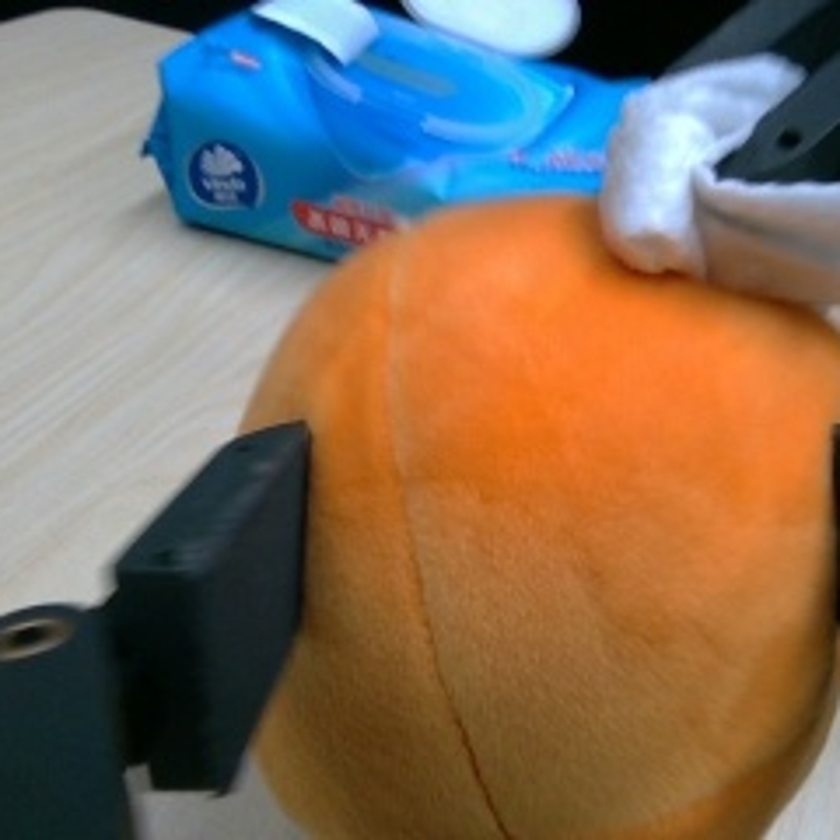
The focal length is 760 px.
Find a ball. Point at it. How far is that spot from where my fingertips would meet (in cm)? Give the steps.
Where the fingertips would meet: pixel (561, 471), depth: about 11.4 cm
Ball: pixel (544, 565), depth: about 7.8 cm
Ahead = object depth - fingertip depth = 7.8 - 11.4 = -3.6 cm
Right of the fingertips: about -0.5 cm
Down from the fingertips: about 0.7 cm
Straight-line distance = sqrt(ahead^2 + right^2 + down^2) = sqrt((-3.6)^2 + (-0.5)^2 + 0.7^2) = 3.7 cm
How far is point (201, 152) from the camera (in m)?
0.299
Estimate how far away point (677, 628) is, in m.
0.081
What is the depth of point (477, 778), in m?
0.079
